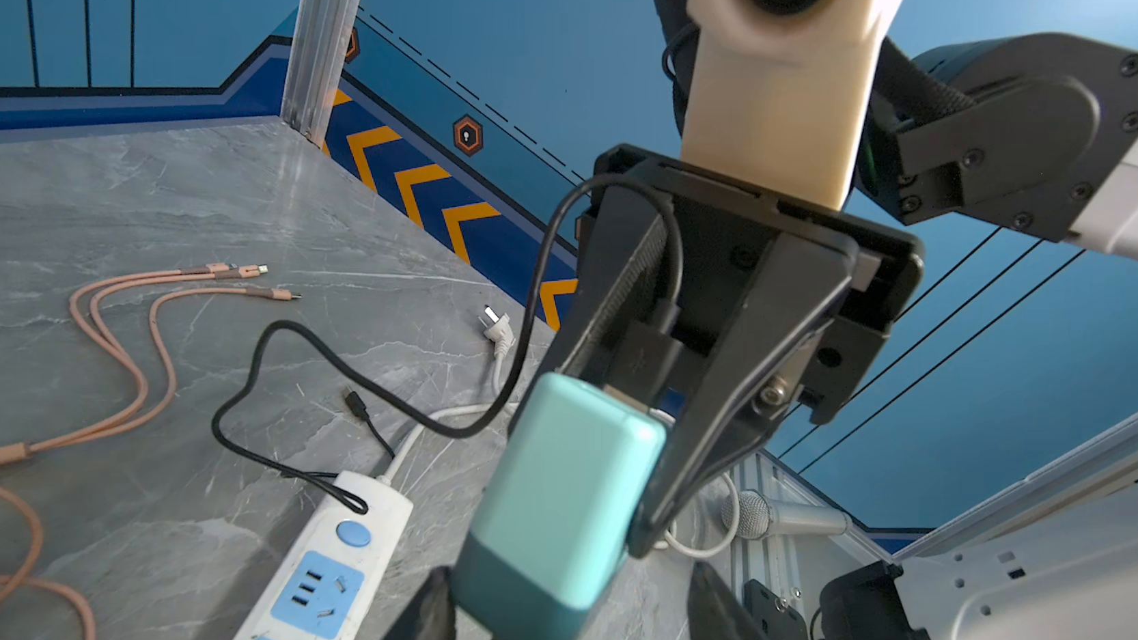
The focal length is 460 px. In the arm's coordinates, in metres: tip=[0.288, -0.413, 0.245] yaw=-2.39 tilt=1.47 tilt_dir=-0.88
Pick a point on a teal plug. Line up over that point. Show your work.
Teal plug: at (554, 515)
Going straight down, the gripper lands at: (577, 586)
Gap right in the image ≈ -0.014 m
Gap up in the image ≈ 0.001 m
Image right, in the arm's axes = (cos(yaw), sin(yaw)) = (cos(-2.39), sin(-2.39)) = (-0.731, -0.683)
Image up, in the arm's axes = (-sin(yaw), cos(yaw)) = (0.683, -0.731)
Move = gap right × image right + gap up × image up = -0.014 × (-0.731, -0.683) + 0.001 × (0.683, -0.731) = (0.011, 0.009) m
New position = tip + move = (0.288, -0.413) + (0.011, 0.009) = (0.299, -0.404) m
Distance to move = √(0.011² + 0.009²) = 0.014 m
Lined up before the move (within 0.02 m)? 0.014 < 0.02, so yes
